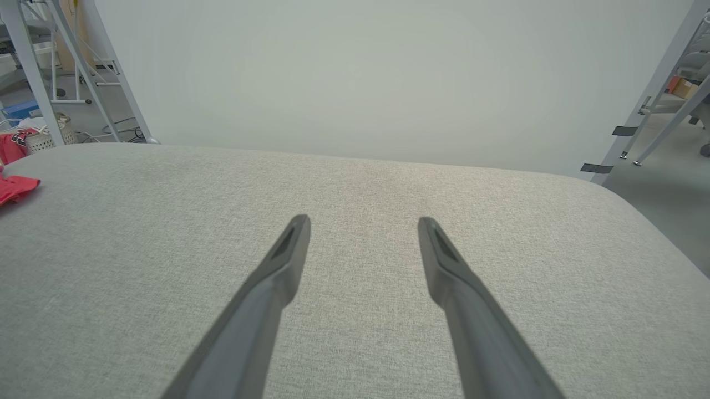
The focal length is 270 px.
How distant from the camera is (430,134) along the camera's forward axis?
62.6cm

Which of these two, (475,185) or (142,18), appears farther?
(142,18)

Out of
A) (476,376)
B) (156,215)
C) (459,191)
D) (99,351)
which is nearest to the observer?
(476,376)

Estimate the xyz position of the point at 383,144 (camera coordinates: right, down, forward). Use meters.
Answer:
(0.071, -0.133, 0.660)

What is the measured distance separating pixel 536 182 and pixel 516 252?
186 mm

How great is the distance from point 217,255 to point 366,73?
0.467 metres

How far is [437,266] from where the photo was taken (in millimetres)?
83

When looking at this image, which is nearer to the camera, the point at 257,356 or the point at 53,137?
the point at 257,356

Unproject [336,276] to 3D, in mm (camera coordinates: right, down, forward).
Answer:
(-17, 72, 250)

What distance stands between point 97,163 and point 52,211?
132 mm

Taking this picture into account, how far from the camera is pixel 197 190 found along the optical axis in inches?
13.96

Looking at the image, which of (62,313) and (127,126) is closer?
(62,313)

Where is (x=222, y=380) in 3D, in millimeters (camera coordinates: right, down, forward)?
(-26, 36, 52)

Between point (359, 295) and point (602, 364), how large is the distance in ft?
0.636

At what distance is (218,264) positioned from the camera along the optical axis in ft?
0.847

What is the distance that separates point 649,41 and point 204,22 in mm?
855

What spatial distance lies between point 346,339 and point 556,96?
0.609 metres

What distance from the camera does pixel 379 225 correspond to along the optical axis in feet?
1.010

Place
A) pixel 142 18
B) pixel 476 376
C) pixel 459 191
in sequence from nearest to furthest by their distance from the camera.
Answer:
1. pixel 476 376
2. pixel 459 191
3. pixel 142 18

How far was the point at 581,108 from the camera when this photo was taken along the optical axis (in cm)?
53.6

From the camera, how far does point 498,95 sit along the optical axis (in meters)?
0.548

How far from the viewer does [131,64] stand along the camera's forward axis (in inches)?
25.49

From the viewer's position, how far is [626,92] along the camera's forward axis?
0.502m
